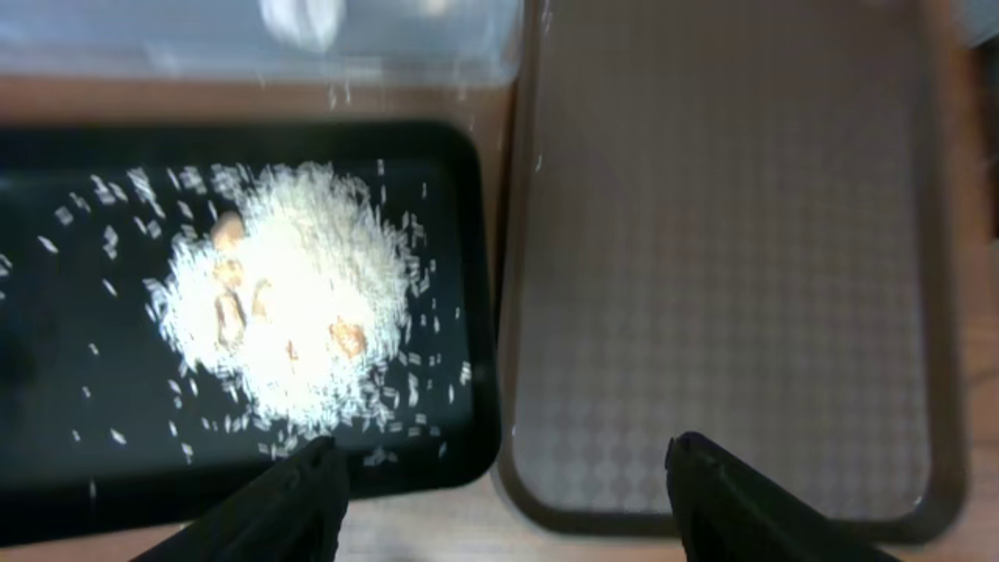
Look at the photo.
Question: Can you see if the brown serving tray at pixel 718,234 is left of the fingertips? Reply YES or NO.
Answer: NO

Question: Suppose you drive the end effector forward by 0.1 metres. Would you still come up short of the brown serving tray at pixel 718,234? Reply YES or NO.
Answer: YES

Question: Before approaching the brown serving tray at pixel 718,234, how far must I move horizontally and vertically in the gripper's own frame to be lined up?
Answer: right by 0.138 metres and down by 0.043 metres

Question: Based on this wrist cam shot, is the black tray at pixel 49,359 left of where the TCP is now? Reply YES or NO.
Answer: YES

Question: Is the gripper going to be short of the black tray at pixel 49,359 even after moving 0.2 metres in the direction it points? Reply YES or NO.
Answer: NO

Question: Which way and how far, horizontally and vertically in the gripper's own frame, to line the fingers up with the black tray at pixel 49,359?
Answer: left by 0.229 metres and down by 0.074 metres

